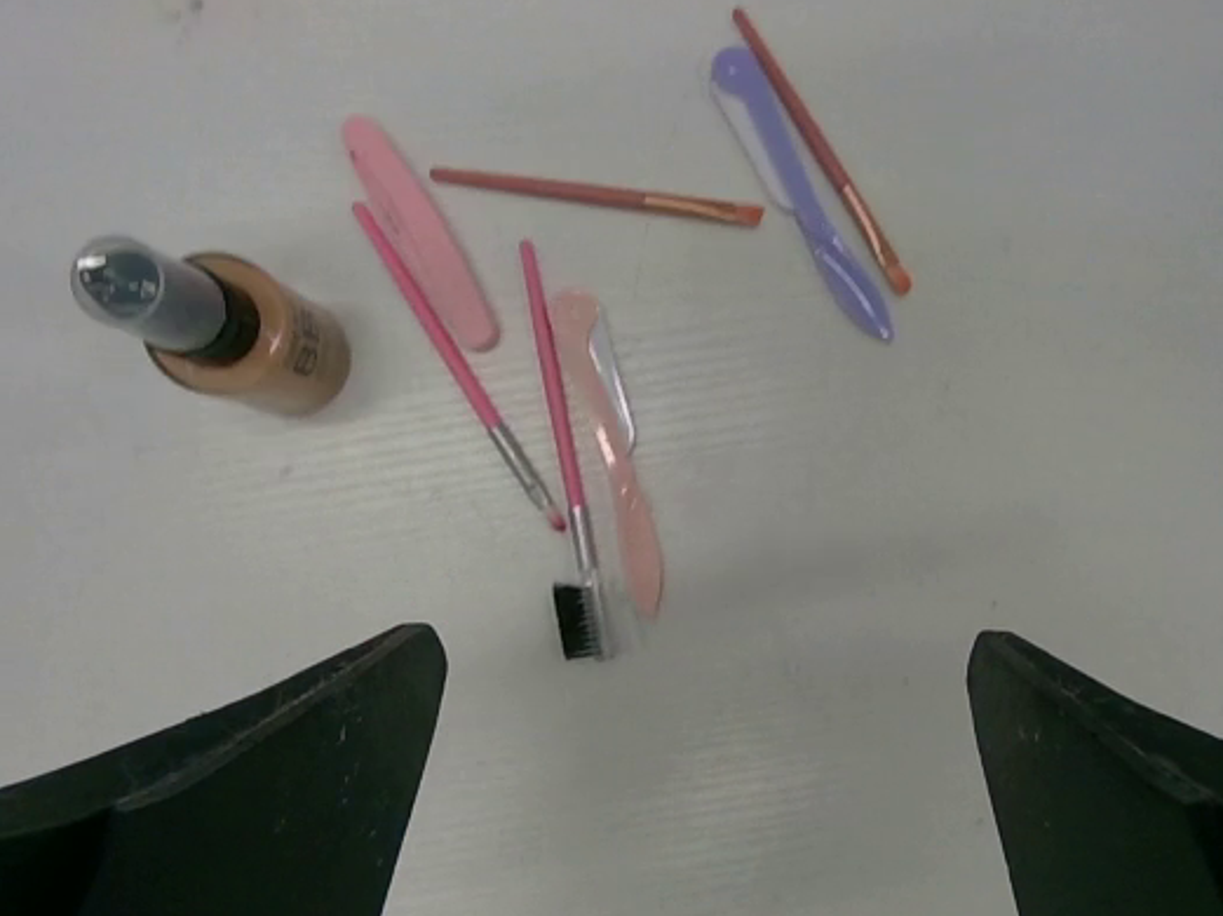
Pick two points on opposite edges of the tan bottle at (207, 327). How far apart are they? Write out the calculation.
Actual size ≈ 3.5 cm
Edge pixels: (192, 388), (227, 254)
Apparent size = √((227 − 192)² + (388 − 254)²) = 138 px
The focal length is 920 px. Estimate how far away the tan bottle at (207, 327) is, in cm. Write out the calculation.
Depth = focal length × actual size / apparent size = 920 × 3.5 / 138 = 23.3 cm
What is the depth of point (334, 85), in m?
0.279
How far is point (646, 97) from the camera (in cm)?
29.1
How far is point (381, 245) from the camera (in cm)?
28.0
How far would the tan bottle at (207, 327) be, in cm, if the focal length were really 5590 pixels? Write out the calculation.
Depth = focal length × actual size / apparent size = 5590 × 3.5 / 138 = 141.8 cm
